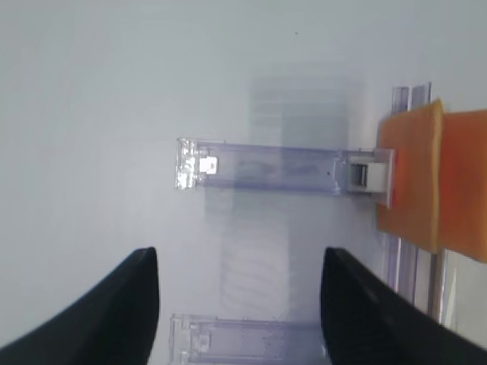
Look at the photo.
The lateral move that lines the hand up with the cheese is 11 cm to the right.
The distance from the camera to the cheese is 23 cm.
